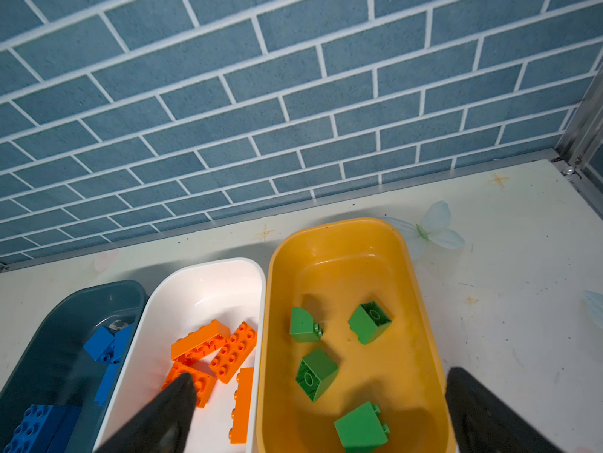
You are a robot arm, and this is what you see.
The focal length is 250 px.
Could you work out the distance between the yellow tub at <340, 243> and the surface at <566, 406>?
Just about 26.6 cm.
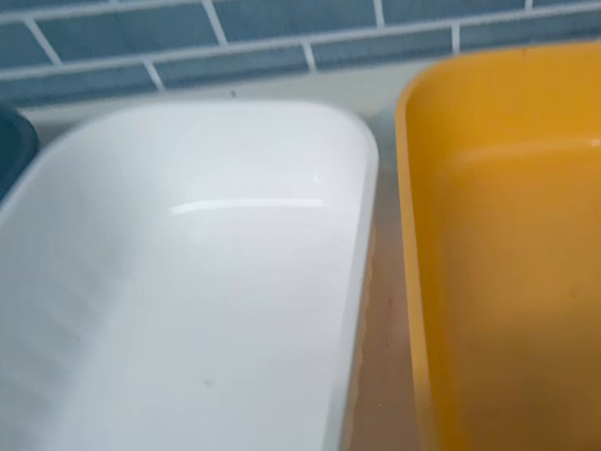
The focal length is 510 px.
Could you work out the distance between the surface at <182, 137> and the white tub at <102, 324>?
Just about 10.3 cm.
